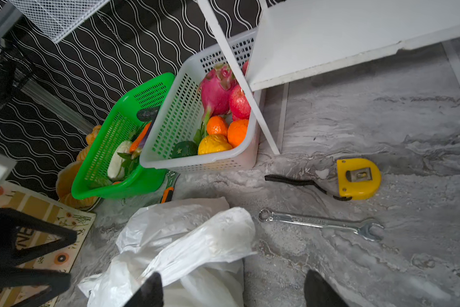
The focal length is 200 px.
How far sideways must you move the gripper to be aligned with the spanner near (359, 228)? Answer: About 18 cm to the right, I think.
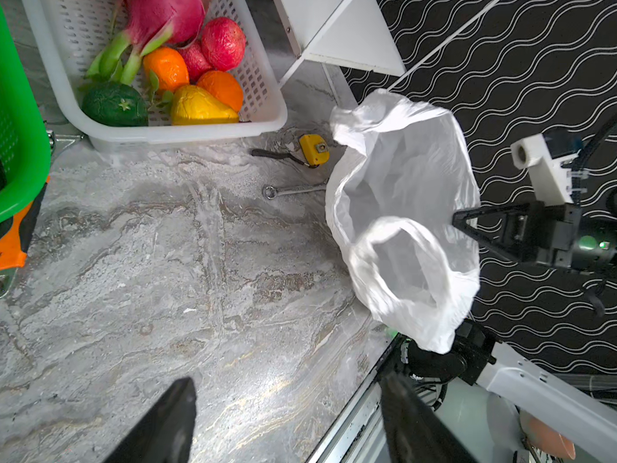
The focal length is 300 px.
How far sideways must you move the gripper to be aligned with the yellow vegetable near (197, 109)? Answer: About 11 cm to the left, I think.
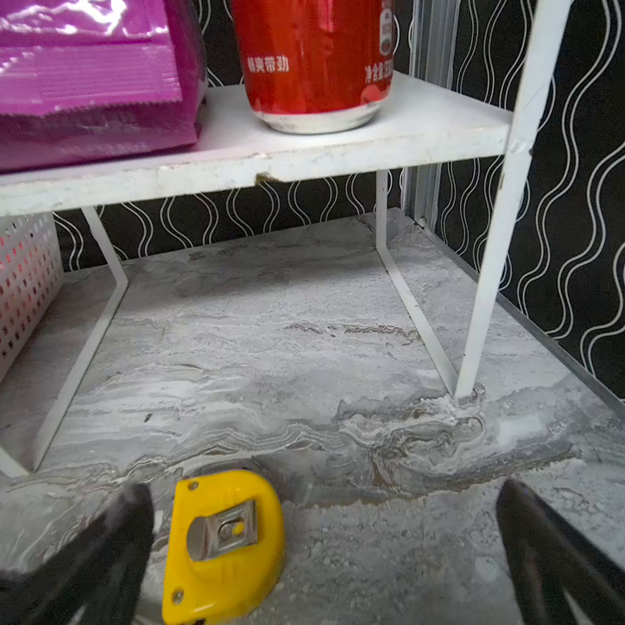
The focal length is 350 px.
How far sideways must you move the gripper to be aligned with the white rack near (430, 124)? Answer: About 5 cm to the right, I think.
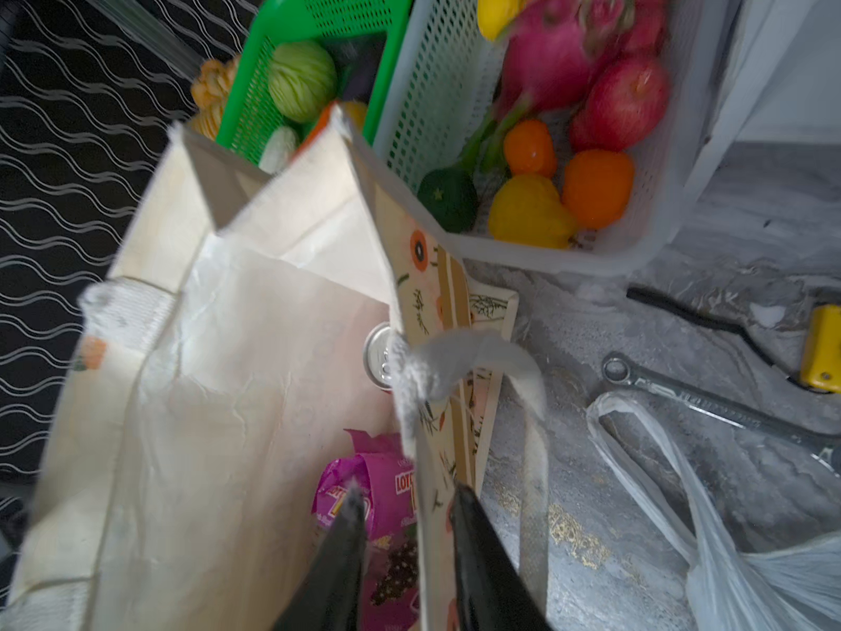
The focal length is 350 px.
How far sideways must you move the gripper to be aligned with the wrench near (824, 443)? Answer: About 31 cm to the right, I think.
